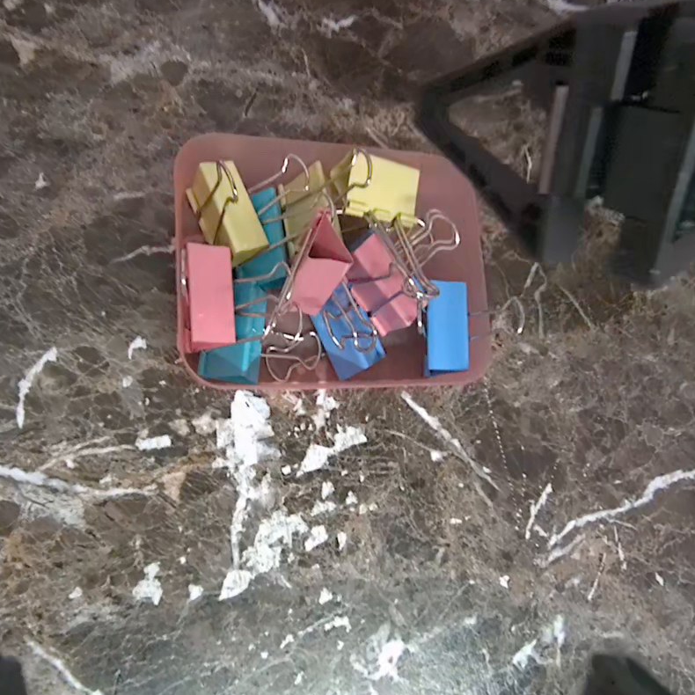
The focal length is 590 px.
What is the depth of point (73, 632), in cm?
29.7
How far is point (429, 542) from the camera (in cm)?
35.8
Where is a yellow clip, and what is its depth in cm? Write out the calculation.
Position in the image: (221, 201)
Edges: (203, 163), (246, 261)
Size in pixels = √((246 - 203)² + (261 - 163)²) = 107 px
Real size ≈ 5.6 cm
Depth = focal length × real size / size in pixels = 590 × 5.6 / 107 = 30.9 cm
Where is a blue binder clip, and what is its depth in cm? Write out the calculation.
Position in the image: (449, 307)
Edges: (446, 281), (446, 372)
Size in pixels = 372 - 281 = 91 px
Real size ≈ 5.1 cm
Depth = focal length × real size / size in pixels = 590 × 5.1 / 91 = 33.1 cm
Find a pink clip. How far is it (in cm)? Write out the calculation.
Position in the image: (209, 293)
Edges: (206, 244), (211, 347)
Size in pixels = √((211 - 206)² + (347 - 244)²) = 103 px
Real size ≈ 5.2 cm
Depth = focal length × real size / size in pixels = 590 × 5.2 / 103 = 29.8 cm
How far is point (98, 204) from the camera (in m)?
0.34
